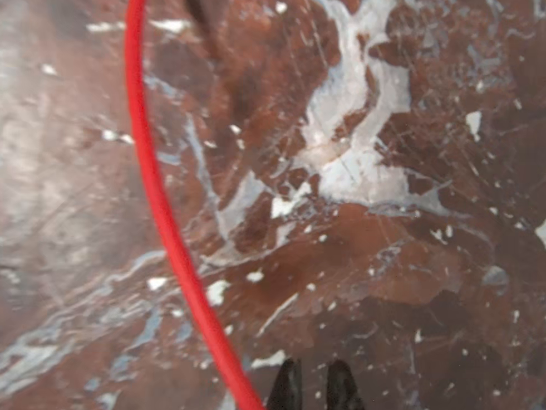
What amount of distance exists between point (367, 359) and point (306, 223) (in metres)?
0.051

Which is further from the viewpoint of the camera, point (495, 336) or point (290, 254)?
point (495, 336)

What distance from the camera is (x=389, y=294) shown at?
0.120 meters

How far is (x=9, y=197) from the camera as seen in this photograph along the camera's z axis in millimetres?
94

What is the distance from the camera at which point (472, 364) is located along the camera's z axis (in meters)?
0.135

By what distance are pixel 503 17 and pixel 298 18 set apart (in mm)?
59

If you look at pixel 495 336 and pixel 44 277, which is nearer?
pixel 44 277

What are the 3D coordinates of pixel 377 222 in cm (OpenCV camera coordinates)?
(3.1, 0.5, 11.0)

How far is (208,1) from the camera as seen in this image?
0.278 feet

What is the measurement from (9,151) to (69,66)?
0.075 feet

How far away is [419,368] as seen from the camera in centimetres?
13.1

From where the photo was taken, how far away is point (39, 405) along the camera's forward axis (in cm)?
11.4

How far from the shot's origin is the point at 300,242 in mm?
109

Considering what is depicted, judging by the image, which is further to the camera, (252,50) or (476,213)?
(476,213)

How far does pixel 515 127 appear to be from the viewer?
0.349ft

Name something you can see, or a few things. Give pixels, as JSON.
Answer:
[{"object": "thin red cable", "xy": [134, 87]}]

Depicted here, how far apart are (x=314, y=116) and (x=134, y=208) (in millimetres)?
51

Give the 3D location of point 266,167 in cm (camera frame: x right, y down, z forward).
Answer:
(-0.1, -1.0, 10.0)
